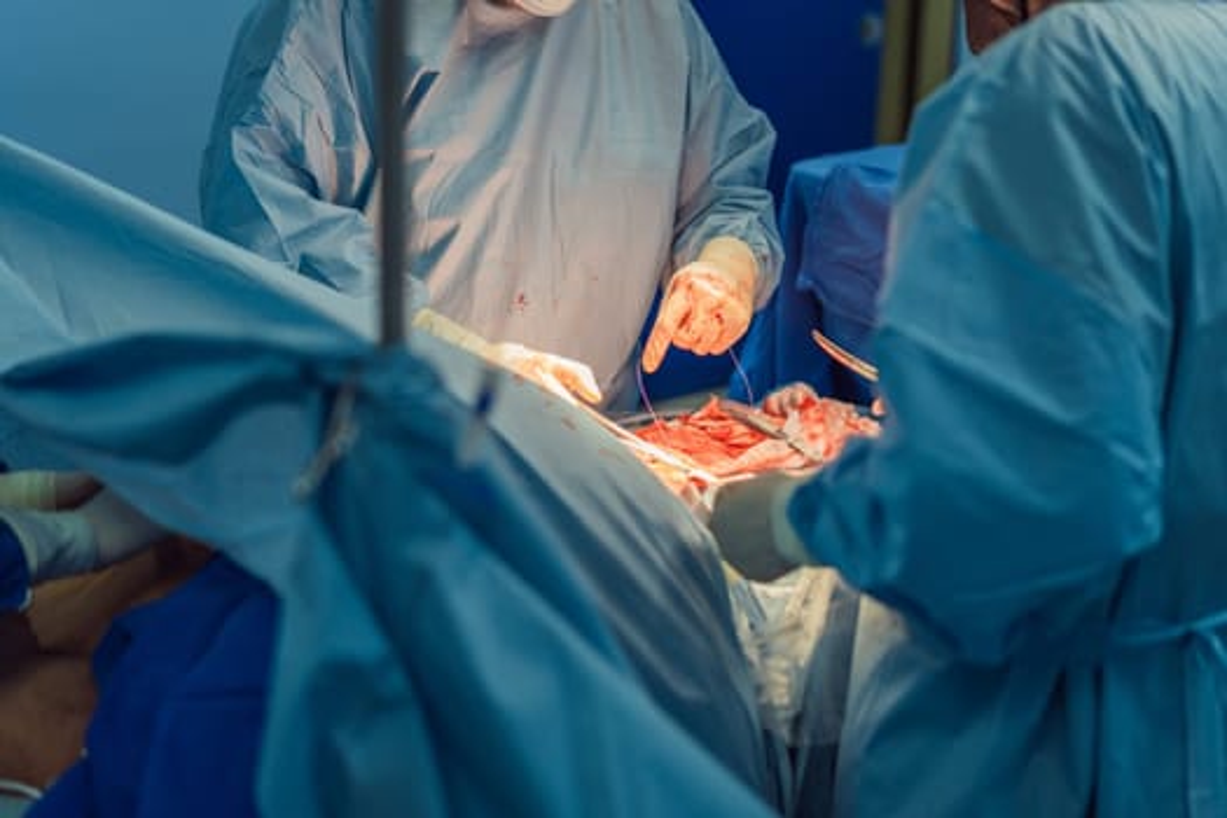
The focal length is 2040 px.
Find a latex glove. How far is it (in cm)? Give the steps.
Location: (517, 358)
Endpoints: (414, 316), (599, 391)
Span in pixels = sqrt((599 - 414)**2 + (391 - 316)**2) = 200 px
True span ~ 24.0 cm
Distance = focal length * true span / span in pixels = 2040 * 24.0 / 200 = 244.8 cm
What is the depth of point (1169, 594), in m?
1.91
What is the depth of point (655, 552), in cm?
195.1
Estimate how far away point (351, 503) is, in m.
1.68
